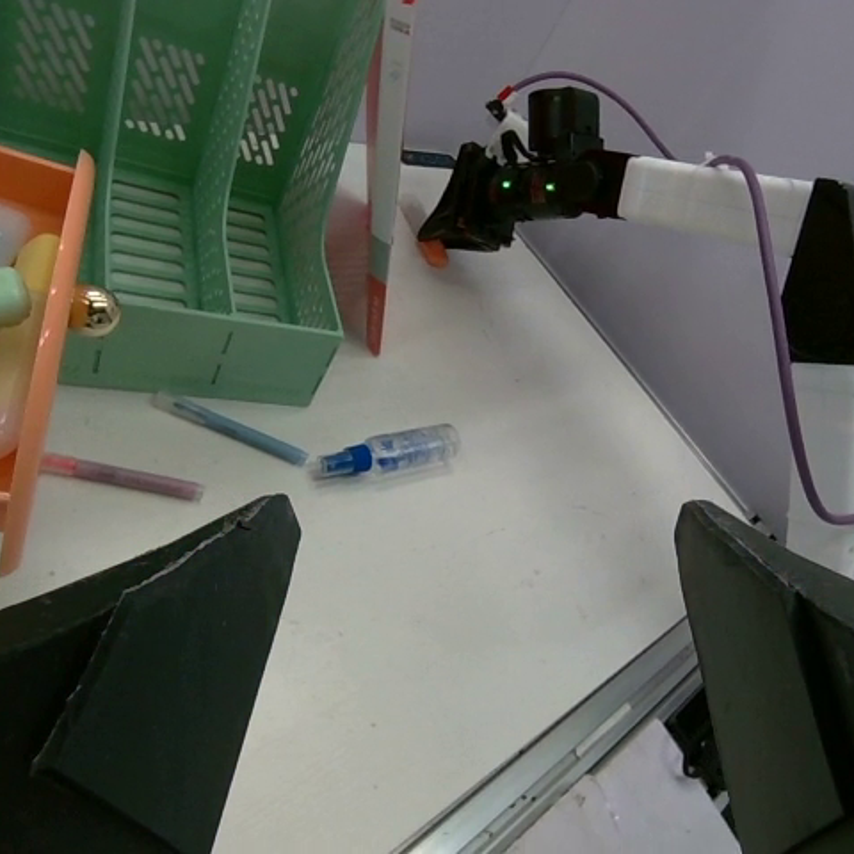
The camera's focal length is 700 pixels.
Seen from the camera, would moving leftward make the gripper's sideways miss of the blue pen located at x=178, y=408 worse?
No.
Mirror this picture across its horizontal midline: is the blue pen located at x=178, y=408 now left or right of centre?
Left.
